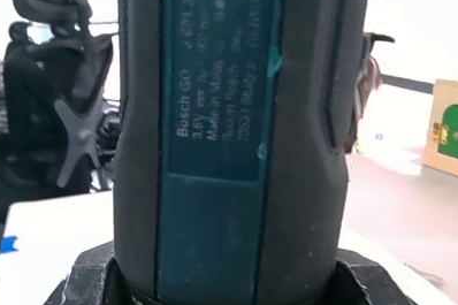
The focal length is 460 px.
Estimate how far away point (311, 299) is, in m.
0.071
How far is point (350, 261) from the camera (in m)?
0.077
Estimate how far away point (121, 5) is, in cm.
6.2
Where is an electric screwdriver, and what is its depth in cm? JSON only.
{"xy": [243, 21], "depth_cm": 5.6}
